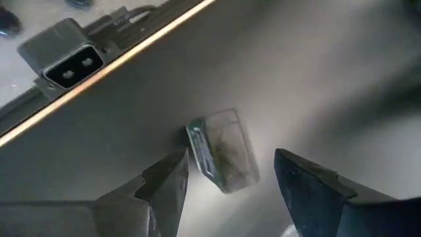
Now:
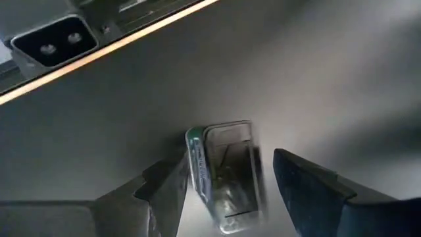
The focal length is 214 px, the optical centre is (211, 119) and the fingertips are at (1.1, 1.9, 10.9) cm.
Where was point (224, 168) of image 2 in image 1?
[221, 146]
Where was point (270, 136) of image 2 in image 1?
[255, 118]
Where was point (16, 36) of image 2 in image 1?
[46, 68]
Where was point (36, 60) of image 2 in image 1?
[59, 85]
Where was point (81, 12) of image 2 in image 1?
[93, 42]
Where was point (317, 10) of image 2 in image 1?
[282, 8]
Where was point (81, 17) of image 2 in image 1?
[93, 45]
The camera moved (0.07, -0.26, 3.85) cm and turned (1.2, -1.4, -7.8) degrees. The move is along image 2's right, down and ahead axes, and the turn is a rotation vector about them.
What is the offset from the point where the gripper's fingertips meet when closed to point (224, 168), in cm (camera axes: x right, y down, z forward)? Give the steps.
In image 1: (221, 146)
Lens distortion: small
With the camera's turn undone = (221, 146) rotated by (-1.2, 1.4, 7.8) degrees = (222, 152)
Shift in y = 152 - 168 = -16 px
Pixels from centre = 152 - 119 = 33 px
Depth = (focal length · move down - pixels from centre · move ahead) / shift = (214 · (-0.26) - 33 · 3.85) / (-16) = (-55.64 - 127.05) / (-16) = -182.69 / (-16) = 11.4 cm
Right of the camera = (x - centre x) · depth / focal length = (224 - 211) · 11.4 / 214 = 0.7 cm
Down from the camera = (y - centre y) · depth / focal length = (168 - 119) · 11.4 / 214 = 2.6 cm
From the fingertips = (right, down, depth) - fingertips = (0.7, 2.6, 11.4) - (1.1, 1.9, 10.9) = (-0.4, 0.7, 0.5) cm
Is that point where the fingertips would close? yes
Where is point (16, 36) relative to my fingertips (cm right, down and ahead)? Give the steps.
In image 1: (46, 68)
Lens distortion: small
With the camera's turn undone = (46, 68) rotated by (-1.2, 1.4, 7.8) degrees = (63, 53)
Shift in x = 63 - 16 = 47 px
Pixels from centre = 63 - 211 = -148 px
Depth = (focal length · move right - pixels from centre · move ahead) / shift = (214 · 0.07 - (-148) · 3.85) / 47 = (14.98 - (-569.8)) / 47 = 584.78 / 47 = 12.4 cm
Right of the camera ≈ -11.5 cm
Down from the camera ≈ -4.8 cm
From the fingertips = (right, down, depth) - fingertips = (-11.5, -4.8, 12.4) - (1.1, 1.9, 10.9) = (-12.6, -6.7, 1.5) cm
Is that point where the fingertips would close? no
